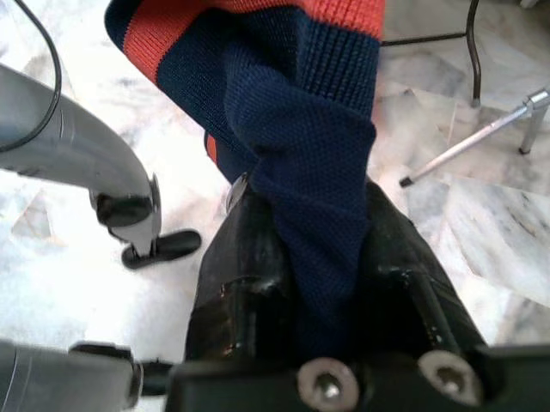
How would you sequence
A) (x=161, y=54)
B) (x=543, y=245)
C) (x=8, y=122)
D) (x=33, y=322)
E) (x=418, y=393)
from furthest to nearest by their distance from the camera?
(x=543, y=245) → (x=33, y=322) → (x=8, y=122) → (x=161, y=54) → (x=418, y=393)

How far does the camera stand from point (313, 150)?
2.27 inches

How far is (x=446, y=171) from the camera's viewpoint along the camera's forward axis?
1.006m

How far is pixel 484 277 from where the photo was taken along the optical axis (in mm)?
892

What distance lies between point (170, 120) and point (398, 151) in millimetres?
668

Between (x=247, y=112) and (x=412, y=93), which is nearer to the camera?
(x=247, y=112)

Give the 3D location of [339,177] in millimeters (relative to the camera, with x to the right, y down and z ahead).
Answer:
(11, -4, 59)

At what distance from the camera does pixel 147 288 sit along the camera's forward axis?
0.797 meters

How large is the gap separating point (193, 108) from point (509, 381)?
9.3 cm

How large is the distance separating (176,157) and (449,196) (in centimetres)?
76.8

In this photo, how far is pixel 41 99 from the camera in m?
0.333

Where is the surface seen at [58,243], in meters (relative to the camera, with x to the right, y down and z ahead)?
(-0.522, 0.102, 0.829)

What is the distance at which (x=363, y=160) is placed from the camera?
60 mm

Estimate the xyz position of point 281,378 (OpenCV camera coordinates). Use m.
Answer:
(0.001, 0.029, 0.057)

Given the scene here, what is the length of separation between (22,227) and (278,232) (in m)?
0.995

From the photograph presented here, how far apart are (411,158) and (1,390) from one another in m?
0.999

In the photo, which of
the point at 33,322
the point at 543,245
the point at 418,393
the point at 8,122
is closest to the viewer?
the point at 418,393

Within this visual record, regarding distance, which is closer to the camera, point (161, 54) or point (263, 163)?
point (263, 163)

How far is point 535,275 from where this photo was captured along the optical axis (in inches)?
35.78

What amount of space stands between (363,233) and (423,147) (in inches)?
42.21

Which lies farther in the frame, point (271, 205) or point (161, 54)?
point (161, 54)

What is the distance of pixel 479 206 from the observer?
972mm

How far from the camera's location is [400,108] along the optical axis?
1.081 meters
